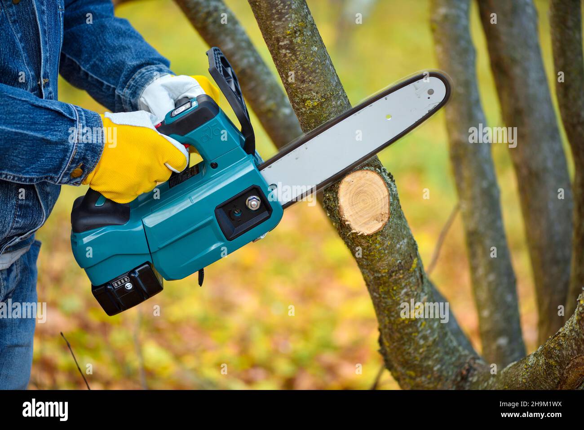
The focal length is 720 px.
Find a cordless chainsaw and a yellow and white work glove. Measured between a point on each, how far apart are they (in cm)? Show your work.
Cordless chainsaw: at (229, 184), depth ~ 90.9 cm
Yellow and white work glove: at (134, 157), depth ~ 87.5 cm
Difference in the image plane ~ 11.8 cm
Depth difference = 90.9 - 87.5 = 3.4 cm
Total distance = sqrt(difference in the image plane**2 + depth difference**2) = sqrt(11.8**2 + 3.4**2) = 12.3 cm
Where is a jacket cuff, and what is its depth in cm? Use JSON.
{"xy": [84, 147], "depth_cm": 84.3}
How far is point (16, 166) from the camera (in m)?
0.820
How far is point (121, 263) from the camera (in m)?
0.935
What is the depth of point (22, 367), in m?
0.996
